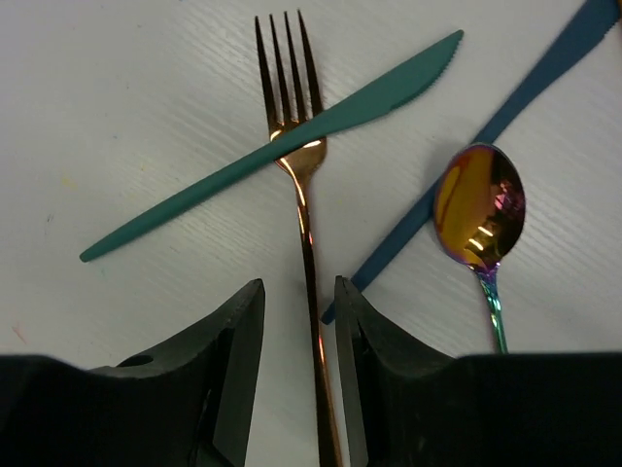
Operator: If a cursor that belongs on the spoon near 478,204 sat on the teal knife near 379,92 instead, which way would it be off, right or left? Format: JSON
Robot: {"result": "left"}
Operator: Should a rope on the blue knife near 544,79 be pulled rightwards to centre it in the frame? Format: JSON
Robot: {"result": "no"}
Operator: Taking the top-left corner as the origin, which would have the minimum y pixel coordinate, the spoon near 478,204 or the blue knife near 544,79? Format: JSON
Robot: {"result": "the blue knife"}
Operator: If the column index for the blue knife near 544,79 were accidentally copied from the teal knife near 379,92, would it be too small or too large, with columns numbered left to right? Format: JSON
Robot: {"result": "too small"}
